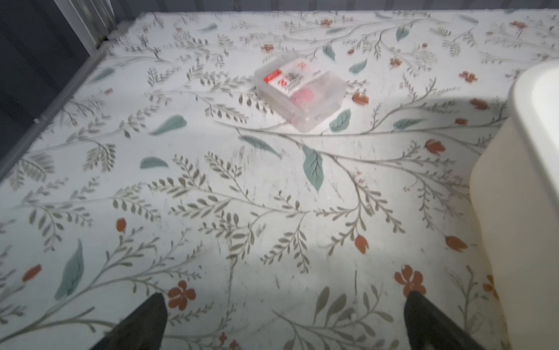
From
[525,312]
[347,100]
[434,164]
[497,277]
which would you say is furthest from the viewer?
[347,100]

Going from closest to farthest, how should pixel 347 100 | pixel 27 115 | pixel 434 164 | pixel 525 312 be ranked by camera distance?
pixel 525 312
pixel 434 164
pixel 347 100
pixel 27 115

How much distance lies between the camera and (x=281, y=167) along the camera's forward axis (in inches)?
7.07

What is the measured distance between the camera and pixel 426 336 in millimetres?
81

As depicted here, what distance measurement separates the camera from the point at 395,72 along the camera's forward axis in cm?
24.0

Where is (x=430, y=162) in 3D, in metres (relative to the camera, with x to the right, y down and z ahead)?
(0.113, -0.009, 0.177)

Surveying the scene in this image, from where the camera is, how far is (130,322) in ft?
0.260

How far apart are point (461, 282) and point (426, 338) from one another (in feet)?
0.235

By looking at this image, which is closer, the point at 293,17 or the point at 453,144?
the point at 453,144

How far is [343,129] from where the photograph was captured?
199 millimetres

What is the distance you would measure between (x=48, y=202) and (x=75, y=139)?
0.058 meters

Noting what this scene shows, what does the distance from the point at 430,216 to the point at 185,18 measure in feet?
1.183

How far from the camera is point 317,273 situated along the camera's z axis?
13.8 centimetres

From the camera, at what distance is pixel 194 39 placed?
0.291m

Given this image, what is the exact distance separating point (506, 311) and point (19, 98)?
0.456 m

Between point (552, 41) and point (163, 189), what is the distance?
1.418ft

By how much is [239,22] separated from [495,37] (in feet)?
1.024

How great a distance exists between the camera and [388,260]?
14.0 cm

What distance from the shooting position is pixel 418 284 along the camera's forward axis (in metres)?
0.132

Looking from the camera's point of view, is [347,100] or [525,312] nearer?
[525,312]

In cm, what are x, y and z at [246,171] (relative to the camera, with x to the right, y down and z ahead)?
(-2.4, -0.3, 17.9)

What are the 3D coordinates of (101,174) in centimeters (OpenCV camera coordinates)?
(-13.3, 0.0, 18.2)

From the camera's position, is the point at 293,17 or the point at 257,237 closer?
the point at 257,237
